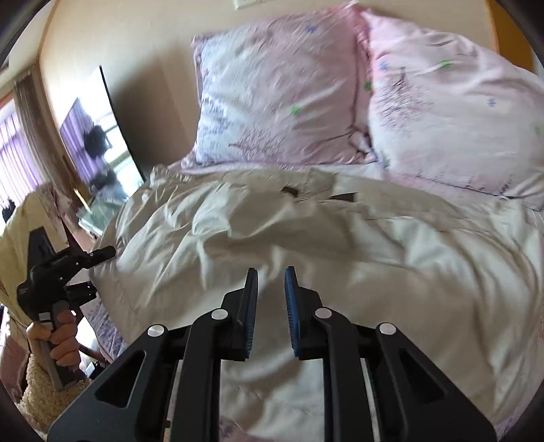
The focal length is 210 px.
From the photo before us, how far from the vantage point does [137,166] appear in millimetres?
759

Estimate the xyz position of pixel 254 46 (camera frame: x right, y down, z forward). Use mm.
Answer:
(-38, -389, 345)

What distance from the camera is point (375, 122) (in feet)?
1.169

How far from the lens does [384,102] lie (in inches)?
12.61

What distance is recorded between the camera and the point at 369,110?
1.177 ft

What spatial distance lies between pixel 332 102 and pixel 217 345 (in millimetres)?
440

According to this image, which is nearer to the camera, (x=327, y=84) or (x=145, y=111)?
(x=327, y=84)

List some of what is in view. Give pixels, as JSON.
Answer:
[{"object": "dark screen", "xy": [102, 146]}, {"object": "cream padded jacket", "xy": [306, 231]}]

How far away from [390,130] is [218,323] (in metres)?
0.422

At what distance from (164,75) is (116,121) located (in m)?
0.271

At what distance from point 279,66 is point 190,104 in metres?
0.422

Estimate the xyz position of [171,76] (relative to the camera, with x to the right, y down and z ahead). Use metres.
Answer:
(-0.356, -0.515, 0.553)

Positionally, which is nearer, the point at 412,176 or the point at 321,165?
the point at 412,176

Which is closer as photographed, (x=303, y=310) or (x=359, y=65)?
(x=303, y=310)

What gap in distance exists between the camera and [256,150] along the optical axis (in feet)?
1.455

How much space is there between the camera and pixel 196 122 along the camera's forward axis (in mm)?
676

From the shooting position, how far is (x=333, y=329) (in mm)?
66

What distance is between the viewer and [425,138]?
28.6 cm
